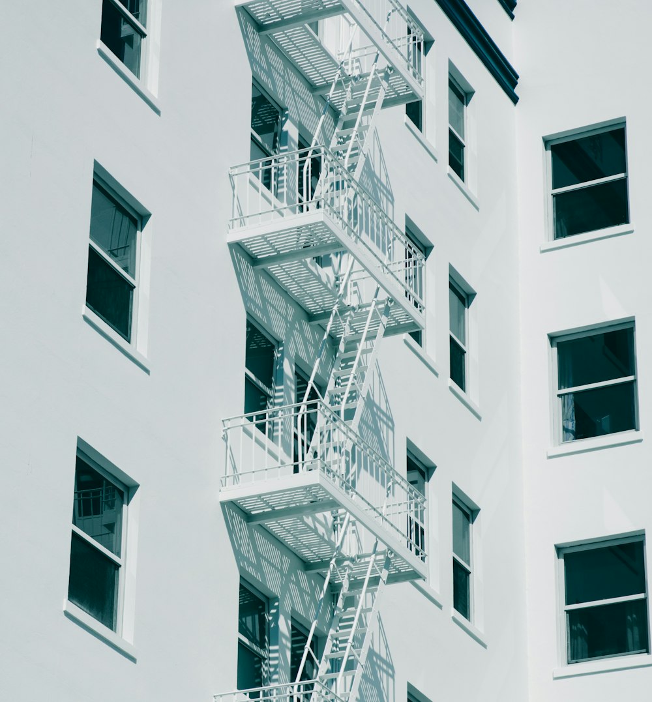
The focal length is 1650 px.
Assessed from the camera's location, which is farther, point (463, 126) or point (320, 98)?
point (463, 126)

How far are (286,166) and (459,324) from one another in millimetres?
7264

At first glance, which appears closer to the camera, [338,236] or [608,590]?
[338,236]

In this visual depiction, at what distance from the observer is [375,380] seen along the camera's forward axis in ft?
92.8

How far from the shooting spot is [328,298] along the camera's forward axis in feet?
86.5

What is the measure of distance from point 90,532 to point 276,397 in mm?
5581

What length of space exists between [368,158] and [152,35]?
6.63m

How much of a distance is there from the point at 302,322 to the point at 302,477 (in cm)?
474

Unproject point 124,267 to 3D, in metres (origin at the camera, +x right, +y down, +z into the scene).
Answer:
(-2.70, -1.12, 22.22)

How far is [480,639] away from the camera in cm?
2972

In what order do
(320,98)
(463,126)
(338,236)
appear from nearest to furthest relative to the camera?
1. (338,236)
2. (320,98)
3. (463,126)

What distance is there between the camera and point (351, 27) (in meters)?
30.3

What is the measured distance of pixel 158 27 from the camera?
79.7 ft

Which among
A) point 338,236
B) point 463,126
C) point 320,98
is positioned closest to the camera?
point 338,236

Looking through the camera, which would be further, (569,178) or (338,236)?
(569,178)

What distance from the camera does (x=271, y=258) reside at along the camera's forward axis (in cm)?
2517

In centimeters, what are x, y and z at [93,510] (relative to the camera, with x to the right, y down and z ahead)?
(-286, 196, 2038)

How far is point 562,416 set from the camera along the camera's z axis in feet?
112

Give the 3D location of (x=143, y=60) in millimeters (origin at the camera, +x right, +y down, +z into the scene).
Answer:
(-2640, -4188, 23875)

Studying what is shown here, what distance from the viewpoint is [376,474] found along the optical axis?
27609mm

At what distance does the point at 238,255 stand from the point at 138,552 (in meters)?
5.78

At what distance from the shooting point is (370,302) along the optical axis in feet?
88.3

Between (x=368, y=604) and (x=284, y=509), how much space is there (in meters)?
3.51
